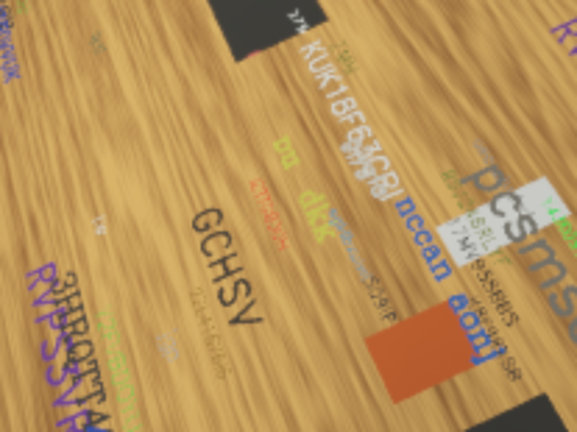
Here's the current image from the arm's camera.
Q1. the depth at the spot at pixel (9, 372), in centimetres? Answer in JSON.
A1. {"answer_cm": 23.6}

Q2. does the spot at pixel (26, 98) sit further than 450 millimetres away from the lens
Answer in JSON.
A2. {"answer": false}

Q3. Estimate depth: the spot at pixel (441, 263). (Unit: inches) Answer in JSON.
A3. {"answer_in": 8.6}

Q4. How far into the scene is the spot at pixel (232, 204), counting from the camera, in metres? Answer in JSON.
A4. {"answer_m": 0.245}

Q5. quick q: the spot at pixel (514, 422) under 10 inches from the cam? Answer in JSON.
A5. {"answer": true}

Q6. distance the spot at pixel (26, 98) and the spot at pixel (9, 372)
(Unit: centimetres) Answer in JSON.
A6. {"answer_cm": 9.9}

